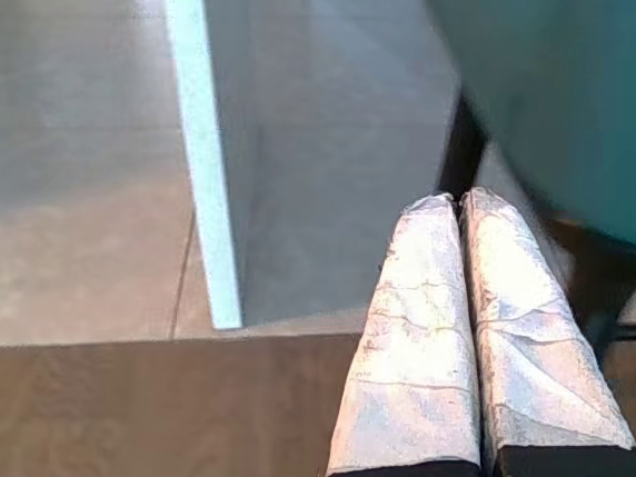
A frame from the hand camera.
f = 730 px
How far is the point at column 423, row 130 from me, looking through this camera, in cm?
154.4 centimeters
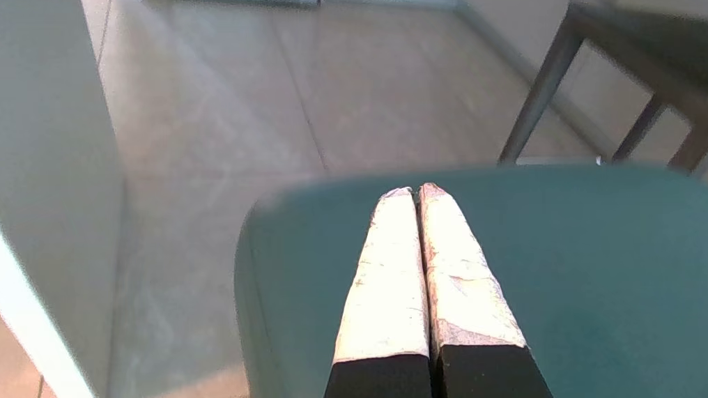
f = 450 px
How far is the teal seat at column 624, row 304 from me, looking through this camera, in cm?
27.5 centimeters
